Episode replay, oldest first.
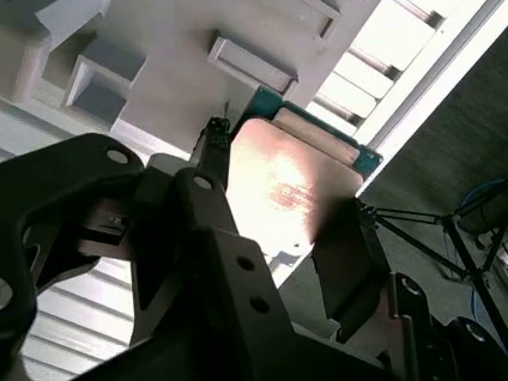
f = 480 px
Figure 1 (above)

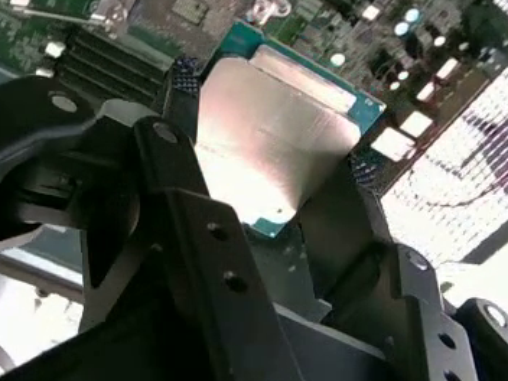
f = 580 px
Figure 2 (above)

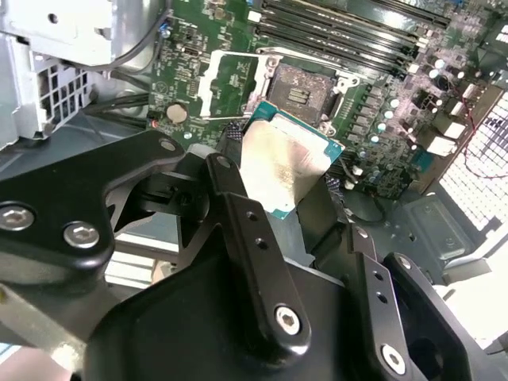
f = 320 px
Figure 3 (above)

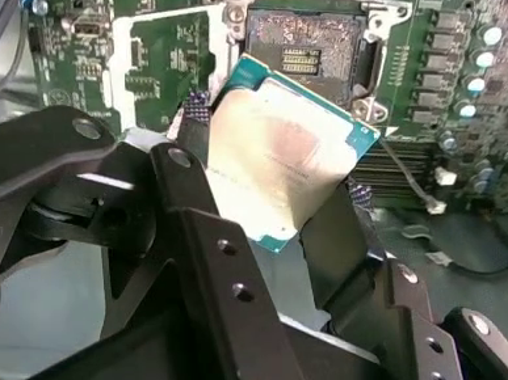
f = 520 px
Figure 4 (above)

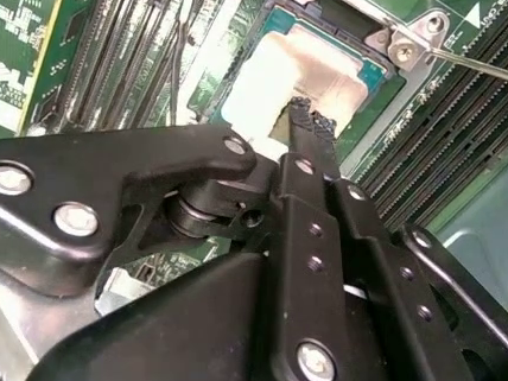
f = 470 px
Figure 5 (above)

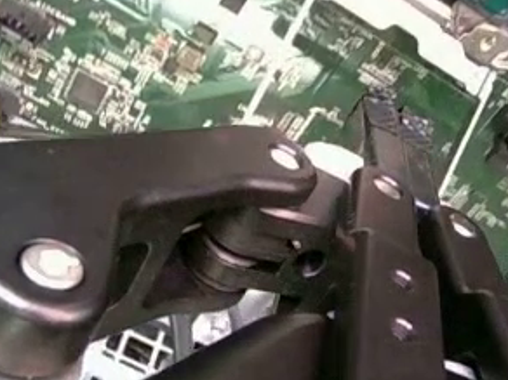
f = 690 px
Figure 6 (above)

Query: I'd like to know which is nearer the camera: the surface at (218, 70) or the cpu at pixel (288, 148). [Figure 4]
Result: cpu at pixel (288, 148)
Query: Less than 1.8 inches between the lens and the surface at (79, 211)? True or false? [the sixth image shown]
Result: false
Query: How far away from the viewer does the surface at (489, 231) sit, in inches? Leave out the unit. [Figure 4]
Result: 12.4
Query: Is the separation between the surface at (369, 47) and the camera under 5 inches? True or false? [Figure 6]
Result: false
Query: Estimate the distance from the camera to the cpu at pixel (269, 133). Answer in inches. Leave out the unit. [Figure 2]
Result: 5.8
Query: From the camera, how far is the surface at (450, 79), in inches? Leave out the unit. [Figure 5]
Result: 6.6
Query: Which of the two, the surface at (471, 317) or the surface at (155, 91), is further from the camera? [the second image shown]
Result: surface at (155, 91)
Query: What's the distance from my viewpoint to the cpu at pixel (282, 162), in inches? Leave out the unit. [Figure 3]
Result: 5.8
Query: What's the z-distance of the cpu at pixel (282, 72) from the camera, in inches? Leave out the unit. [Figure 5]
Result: 6.4
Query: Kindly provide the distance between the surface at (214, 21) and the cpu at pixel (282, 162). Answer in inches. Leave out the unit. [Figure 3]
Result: 7.6
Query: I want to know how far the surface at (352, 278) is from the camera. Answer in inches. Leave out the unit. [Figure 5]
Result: 4.0
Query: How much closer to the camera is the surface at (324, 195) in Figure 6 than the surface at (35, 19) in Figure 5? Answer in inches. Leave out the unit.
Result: 1.7
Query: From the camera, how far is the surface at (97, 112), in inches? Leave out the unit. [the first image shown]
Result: 11.8
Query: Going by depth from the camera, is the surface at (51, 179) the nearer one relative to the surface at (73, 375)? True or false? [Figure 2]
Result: false
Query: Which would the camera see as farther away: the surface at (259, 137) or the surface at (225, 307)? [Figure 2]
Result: surface at (259, 137)
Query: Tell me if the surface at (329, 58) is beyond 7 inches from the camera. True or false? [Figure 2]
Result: true
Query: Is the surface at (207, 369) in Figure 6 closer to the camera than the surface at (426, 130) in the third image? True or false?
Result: true
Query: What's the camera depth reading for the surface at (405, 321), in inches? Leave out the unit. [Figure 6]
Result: 3.3
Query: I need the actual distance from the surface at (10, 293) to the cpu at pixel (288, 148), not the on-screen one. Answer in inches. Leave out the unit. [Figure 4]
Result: 6.7
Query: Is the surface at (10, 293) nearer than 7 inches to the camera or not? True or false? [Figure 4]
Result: false
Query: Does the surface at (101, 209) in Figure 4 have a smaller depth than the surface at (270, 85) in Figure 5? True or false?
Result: true
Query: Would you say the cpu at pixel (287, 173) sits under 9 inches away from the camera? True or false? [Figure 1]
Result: true
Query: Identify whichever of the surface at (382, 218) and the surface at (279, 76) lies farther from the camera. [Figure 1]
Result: surface at (382, 218)
